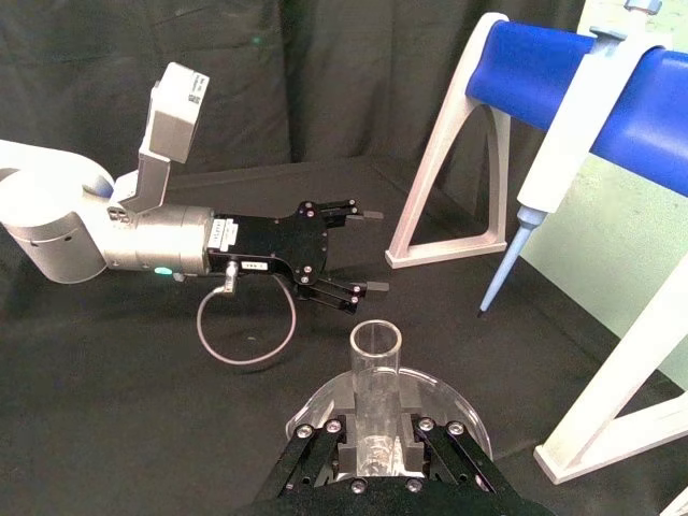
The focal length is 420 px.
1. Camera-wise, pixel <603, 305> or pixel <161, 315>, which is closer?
pixel <161, 315>
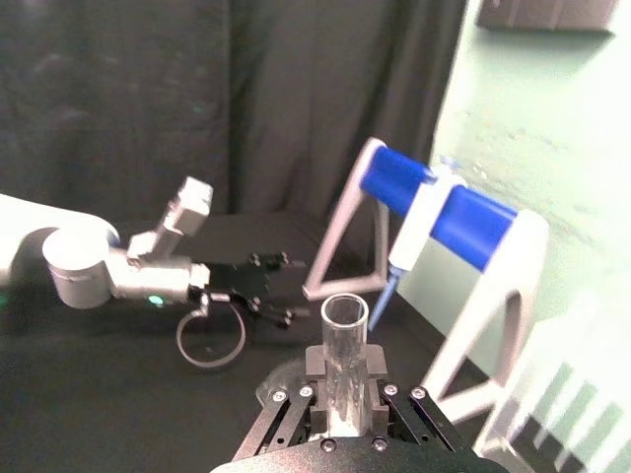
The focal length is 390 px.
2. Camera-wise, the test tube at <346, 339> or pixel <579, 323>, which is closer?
test tube at <346, 339>
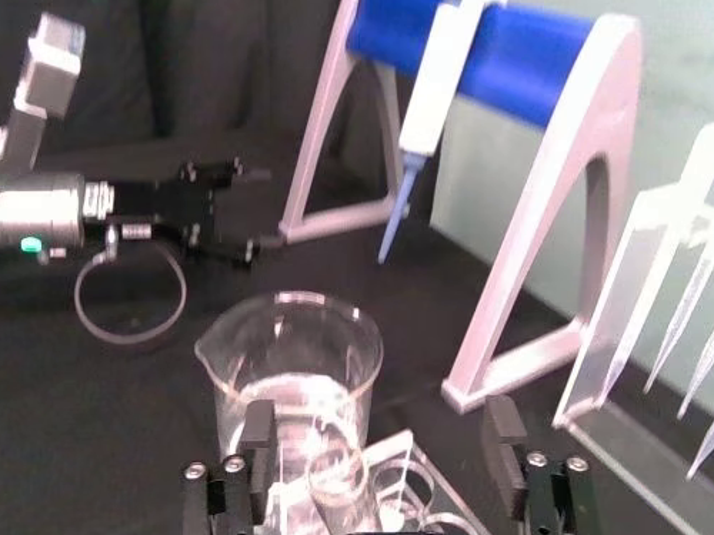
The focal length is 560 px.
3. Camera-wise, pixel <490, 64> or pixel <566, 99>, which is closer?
pixel <566, 99>
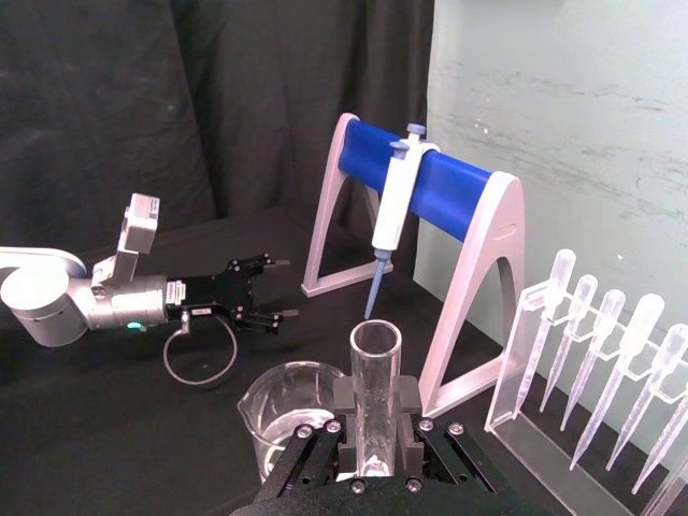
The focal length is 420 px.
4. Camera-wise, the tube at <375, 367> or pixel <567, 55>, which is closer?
tube at <375, 367>
